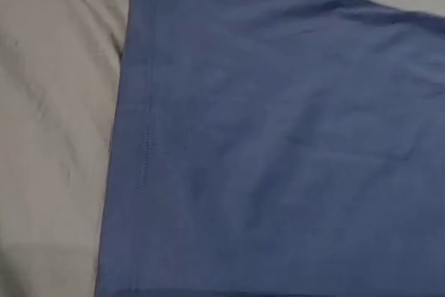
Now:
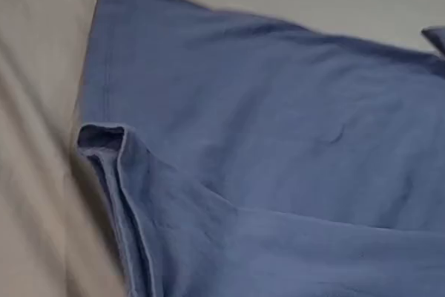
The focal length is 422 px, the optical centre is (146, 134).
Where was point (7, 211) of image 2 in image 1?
out of view
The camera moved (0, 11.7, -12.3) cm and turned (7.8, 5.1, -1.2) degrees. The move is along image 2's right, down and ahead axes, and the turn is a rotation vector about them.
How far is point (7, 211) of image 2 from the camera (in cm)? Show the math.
In image 1: out of view, so can't triangulate
Estimated depth ≈ 22.9 cm
